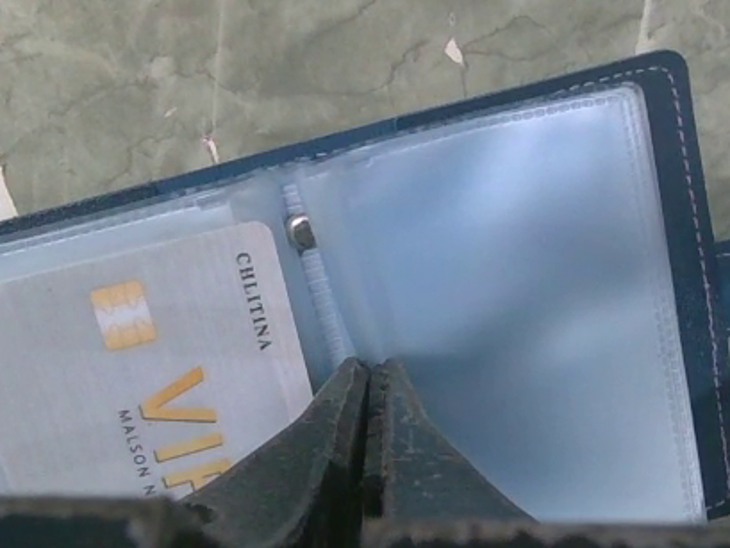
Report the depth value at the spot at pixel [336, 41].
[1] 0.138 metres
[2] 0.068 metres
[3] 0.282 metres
[1]
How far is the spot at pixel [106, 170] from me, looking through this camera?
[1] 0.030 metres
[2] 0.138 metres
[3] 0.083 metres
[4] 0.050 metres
[2]
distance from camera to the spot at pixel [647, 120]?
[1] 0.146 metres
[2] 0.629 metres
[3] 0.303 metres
[1]
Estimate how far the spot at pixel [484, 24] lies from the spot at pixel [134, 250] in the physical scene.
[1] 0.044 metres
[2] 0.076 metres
[2]
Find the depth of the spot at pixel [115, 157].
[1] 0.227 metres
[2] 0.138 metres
[2]
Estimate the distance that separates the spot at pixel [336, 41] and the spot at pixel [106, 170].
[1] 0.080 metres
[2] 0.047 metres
[2]
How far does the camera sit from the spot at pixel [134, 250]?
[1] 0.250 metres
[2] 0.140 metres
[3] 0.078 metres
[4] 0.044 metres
[2]
